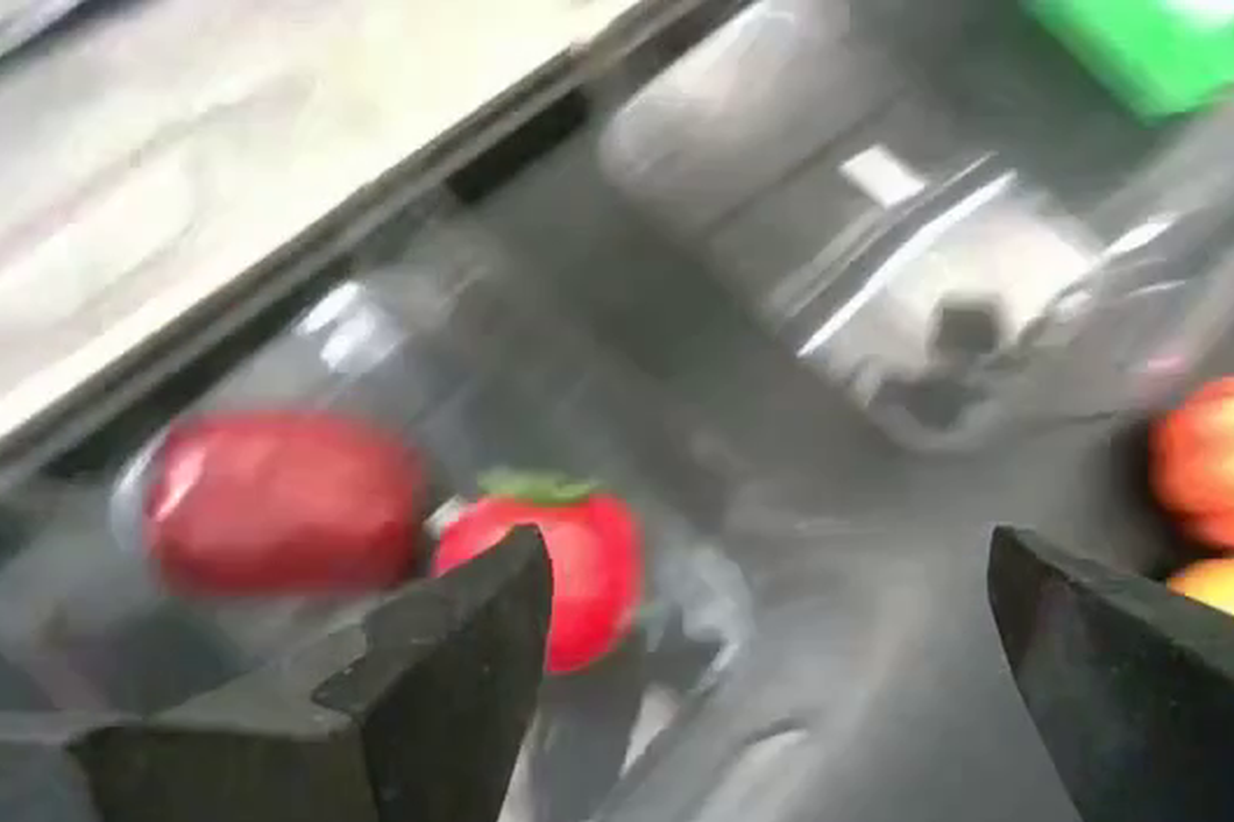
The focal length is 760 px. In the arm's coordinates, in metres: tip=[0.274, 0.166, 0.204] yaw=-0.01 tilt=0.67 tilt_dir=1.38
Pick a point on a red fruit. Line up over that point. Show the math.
Red fruit: pixel (285, 492)
Spot straight below the gripper: (661, 629)
Gap right in the image: about -0.128 m
Gap up in the image: about 0.039 m
Image right, in the arm's axes = (cos(yaw), sin(yaw)) = (cos(-0.01), sin(-0.01)) = (1.000, -0.010)
Image up, in the arm's axes = (-sin(yaw), cos(yaw)) = (0.010, 1.000)
Move = gap right * image right + gap up * image up = -0.128 * (1.000, -0.010) + 0.039 * (0.010, 1.000) = (-0.128, 0.040) m
Target = tip + move = (0.274, 0.166) + (-0.128, 0.040) = (0.146, 0.206) m
Length of the move = sqrt((-0.128)^2 + 0.040^2) = 0.134 m
Lined up to begin with (within 0.02 m)? 0.134 >= 0.02, so no
